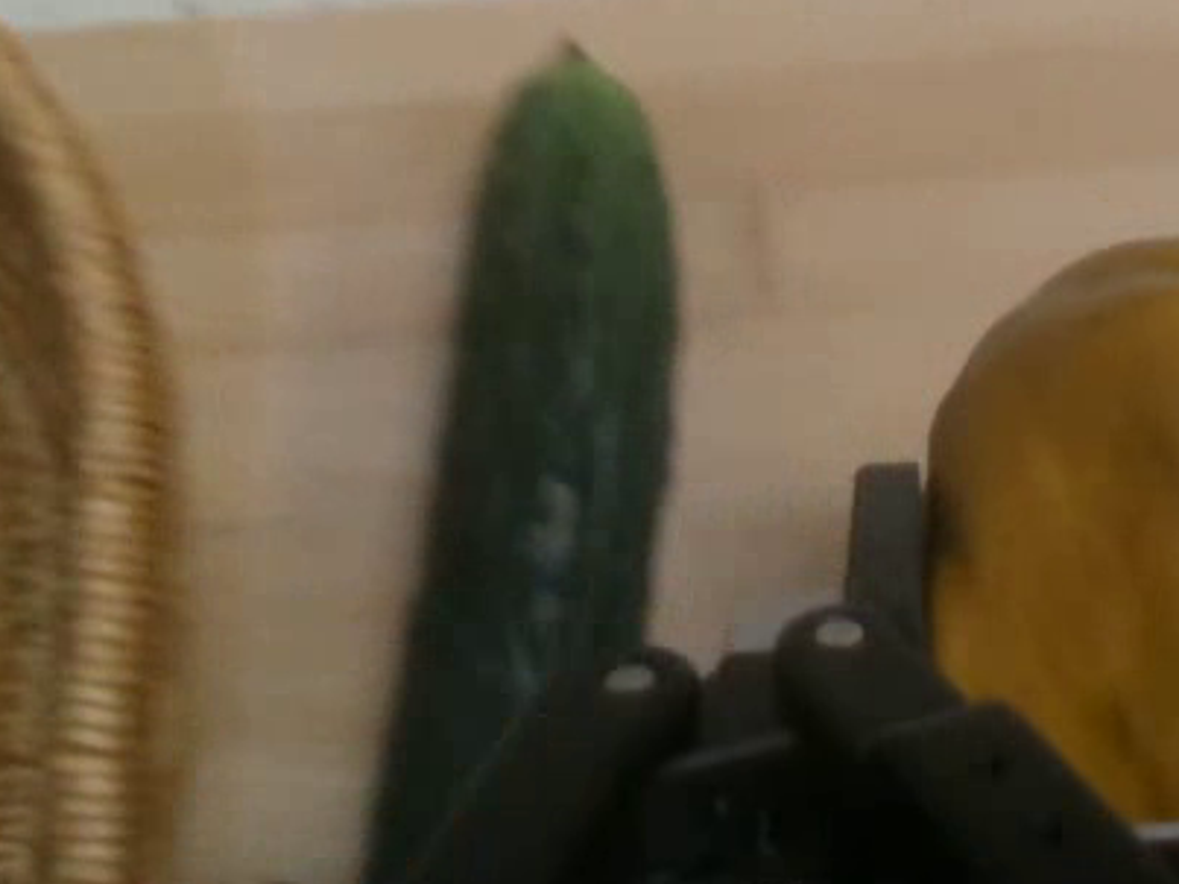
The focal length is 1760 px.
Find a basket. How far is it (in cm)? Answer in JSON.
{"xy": [30, 452], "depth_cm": 32.2}
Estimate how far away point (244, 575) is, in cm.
31.8
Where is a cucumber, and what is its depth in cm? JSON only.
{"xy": [557, 417], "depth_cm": 29.1}
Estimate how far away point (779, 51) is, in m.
0.344
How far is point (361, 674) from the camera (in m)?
0.311
